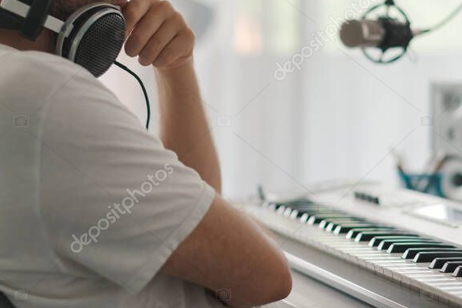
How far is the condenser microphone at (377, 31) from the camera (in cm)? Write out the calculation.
Edge pixels: (338, 34), (415, 34)
Real span across the line of sight ≈ 10.4 cm
Apparent span = 415 - 338 = 77 px
Focal length ≈ 1970 px
Depth = focal length × real span / apparent span = 1970 × 10.4 / 77 = 266.1 cm
